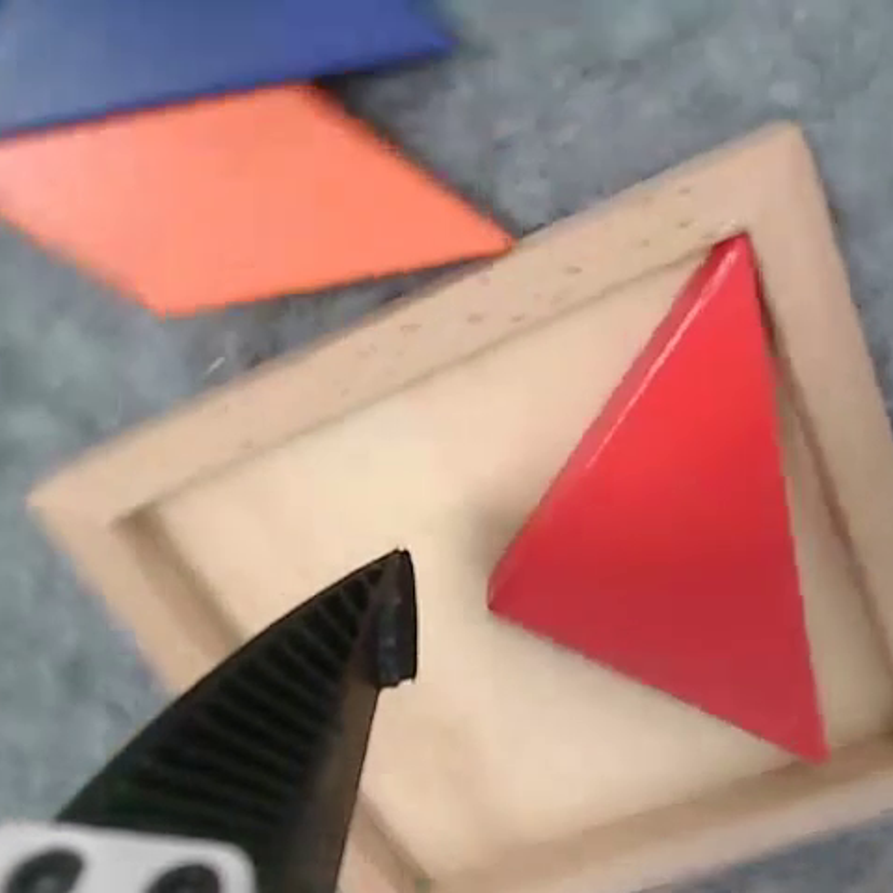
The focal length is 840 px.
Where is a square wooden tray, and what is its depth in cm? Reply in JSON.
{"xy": [426, 335], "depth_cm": 12.0}
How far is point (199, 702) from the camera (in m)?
0.092
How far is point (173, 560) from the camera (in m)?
0.144
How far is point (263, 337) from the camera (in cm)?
13.1
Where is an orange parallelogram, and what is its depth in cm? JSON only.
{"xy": [222, 196], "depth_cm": 11.2}
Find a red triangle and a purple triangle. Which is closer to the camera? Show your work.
Red triangle: at (678, 521), depth ≈ 13.3 cm
Purple triangle: at (185, 47), depth ≈ 10.6 cm
Comparison: 10.6 < 13.3
Closer to the camera: purple triangle
